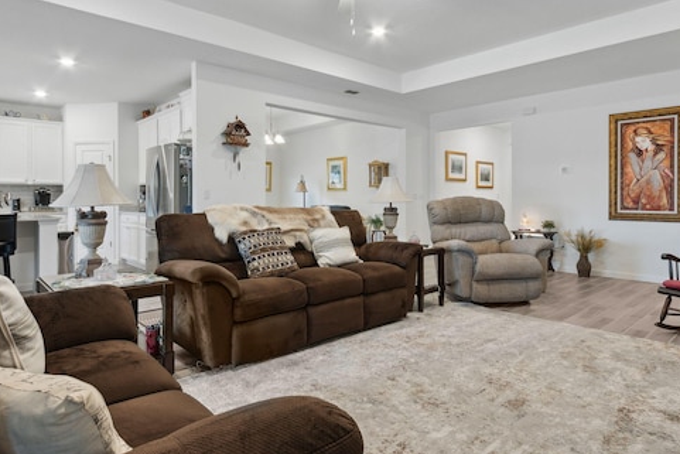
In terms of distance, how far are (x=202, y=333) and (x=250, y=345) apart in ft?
1.02

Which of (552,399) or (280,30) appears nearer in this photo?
(552,399)

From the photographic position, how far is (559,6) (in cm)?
405

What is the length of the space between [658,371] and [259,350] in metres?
2.48

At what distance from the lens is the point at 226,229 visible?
3.37 meters

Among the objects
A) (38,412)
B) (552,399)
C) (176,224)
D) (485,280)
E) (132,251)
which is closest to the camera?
(38,412)

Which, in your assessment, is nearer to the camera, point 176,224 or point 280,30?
point 176,224

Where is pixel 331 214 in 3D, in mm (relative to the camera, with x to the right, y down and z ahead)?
(-82, -124, 4248)

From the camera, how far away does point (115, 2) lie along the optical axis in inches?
144

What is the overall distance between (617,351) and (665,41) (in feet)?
10.1

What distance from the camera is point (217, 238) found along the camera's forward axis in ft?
11.1

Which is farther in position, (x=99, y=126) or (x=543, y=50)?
(x=99, y=126)

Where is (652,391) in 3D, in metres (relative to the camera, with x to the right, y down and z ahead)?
(1.72, 0.90, 2.55)

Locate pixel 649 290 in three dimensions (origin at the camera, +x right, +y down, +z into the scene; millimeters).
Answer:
(3543, 722, 5234)

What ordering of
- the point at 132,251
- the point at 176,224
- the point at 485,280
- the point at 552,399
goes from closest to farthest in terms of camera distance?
the point at 552,399 → the point at 176,224 → the point at 485,280 → the point at 132,251

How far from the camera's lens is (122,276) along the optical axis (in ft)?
8.89

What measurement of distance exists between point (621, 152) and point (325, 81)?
396 cm

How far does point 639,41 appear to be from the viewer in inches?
168

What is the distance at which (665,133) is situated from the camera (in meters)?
5.55

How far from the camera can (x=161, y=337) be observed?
2686 millimetres

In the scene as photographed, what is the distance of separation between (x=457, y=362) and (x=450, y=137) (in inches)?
241

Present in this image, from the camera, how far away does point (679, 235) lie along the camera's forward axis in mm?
5517

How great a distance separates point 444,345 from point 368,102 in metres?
4.30
